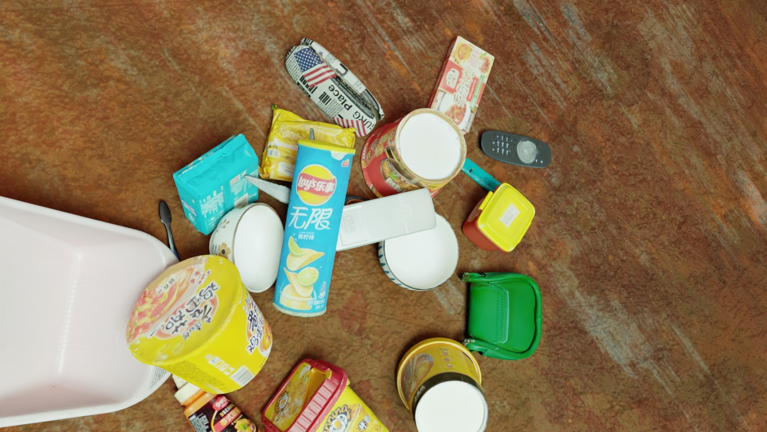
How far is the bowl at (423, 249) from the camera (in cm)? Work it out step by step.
Edge pixels: (386, 274), (456, 237)
Physical span ≈ 11.5 cm
Apparent span = sqrt((456 - 386)^2 + (274 - 237)^2) = 79 px
Focal length ≈ 550 px
Distance = focal length * physical span / apparent span = 550 * 11.5 / 79 = 80.1 cm
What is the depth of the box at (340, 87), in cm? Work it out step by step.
Edge pixels: (292, 47), (373, 128)
Physical span ≈ 16.6 cm
Apparent span = sqrt((373 - 292)^2 + (128 - 47)^2) = 115 px
Distance = focal length * physical span / apparent span = 550 * 16.6 / 115 = 79.4 cm
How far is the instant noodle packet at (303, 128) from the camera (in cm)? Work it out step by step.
Edge pixels: (269, 128), (353, 146)
Physical span ≈ 12.2 cm
Apparent span = sqrt((353 - 269)^2 + (146 - 128)^2) = 86 px
Distance = focal length * physical span / apparent span = 550 * 12.2 / 86 = 78.0 cm
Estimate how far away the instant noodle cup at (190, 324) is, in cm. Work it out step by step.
Edge pixels: (126, 327), (270, 328)
Physical span ≈ 16.5 cm
Apparent span = sqrt((270 - 126)^2 + (328 - 327)^2) = 144 px
Distance = focal length * physical span / apparent span = 550 * 16.5 / 144 = 63.0 cm
